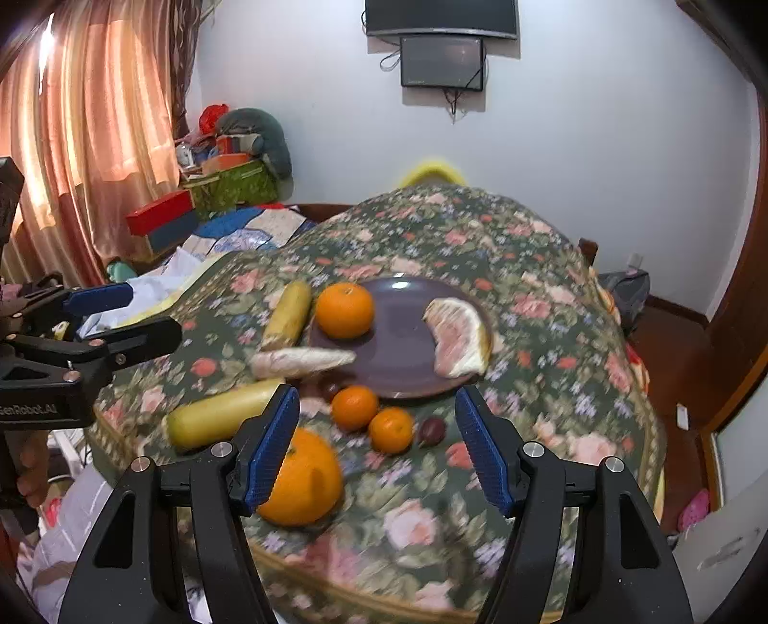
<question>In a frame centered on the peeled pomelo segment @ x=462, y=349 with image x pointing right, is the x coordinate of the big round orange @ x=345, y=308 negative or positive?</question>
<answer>negative</answer>
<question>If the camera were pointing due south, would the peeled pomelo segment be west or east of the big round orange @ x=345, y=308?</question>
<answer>west</answer>
